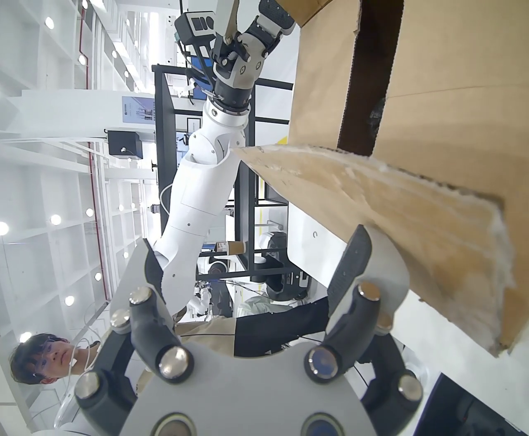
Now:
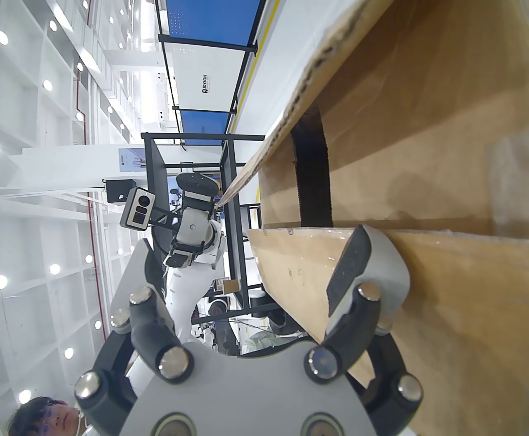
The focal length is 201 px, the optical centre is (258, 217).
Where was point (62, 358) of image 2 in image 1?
[62, 305]
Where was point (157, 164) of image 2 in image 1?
[167, 107]
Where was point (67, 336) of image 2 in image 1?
[68, 285]
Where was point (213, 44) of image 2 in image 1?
out of view
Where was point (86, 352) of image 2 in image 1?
[87, 300]
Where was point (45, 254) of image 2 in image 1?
[45, 203]
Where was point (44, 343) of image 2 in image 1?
[45, 289]
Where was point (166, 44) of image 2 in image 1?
out of view
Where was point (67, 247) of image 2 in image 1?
[68, 198]
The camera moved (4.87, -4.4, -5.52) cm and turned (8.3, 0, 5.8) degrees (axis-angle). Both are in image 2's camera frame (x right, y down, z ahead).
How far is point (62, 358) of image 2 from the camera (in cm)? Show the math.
In image 1: (62, 305)
Lens distortion: too large to triangulate
Depth by eye ≈ 333.0 cm
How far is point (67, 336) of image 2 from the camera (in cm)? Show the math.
In image 1: (68, 285)
Lens distortion: too large to triangulate
Depth by eye ≈ 353.9 cm
